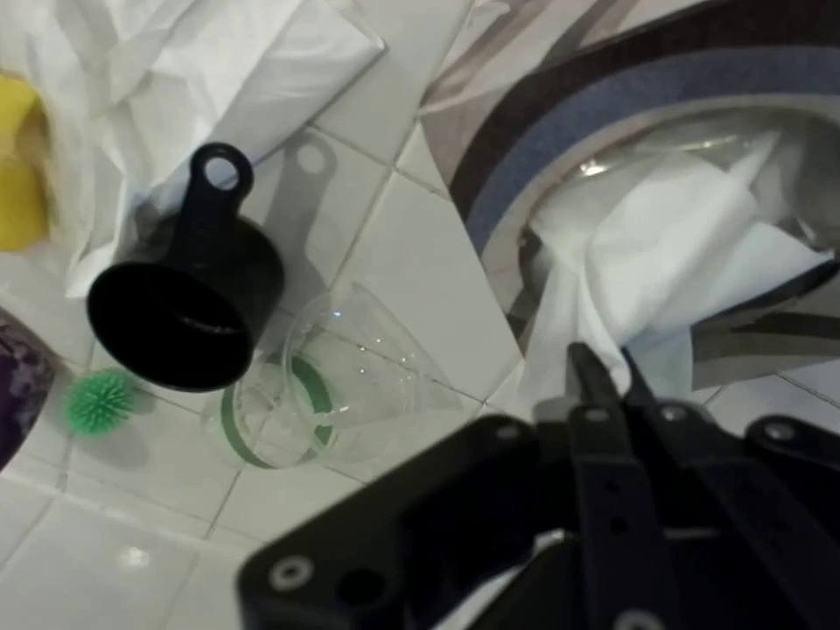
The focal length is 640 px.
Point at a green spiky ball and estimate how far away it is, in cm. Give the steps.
Location: (100, 402)
Edges: (89, 373), (114, 429)
Apparent span = sqrt((114 - 89)**2 + (429 - 373)**2) = 61 px
Physical span ~ 3.7 cm
Distance = focal length * physical span / apparent span = 640 * 3.7 / 61 = 38.8 cm
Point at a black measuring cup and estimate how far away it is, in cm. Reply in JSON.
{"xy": [185, 298], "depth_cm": 34.9}
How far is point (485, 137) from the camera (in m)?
0.162
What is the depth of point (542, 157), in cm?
16.3
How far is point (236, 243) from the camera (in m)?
0.310
